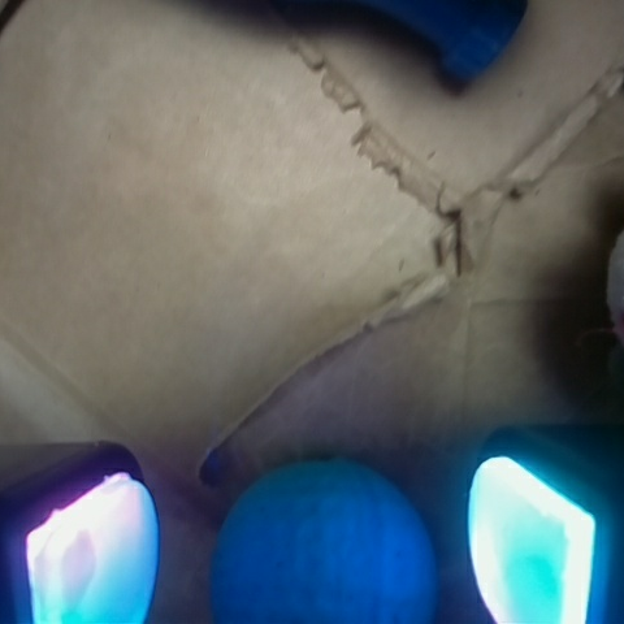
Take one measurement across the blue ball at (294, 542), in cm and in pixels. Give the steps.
Real size: about 3.7 cm
Edges: (217, 542), (429, 542)
Size in pixels = 429 - 217 = 212 px
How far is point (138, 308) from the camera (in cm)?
9.6
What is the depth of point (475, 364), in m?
0.092
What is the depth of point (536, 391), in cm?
9.3
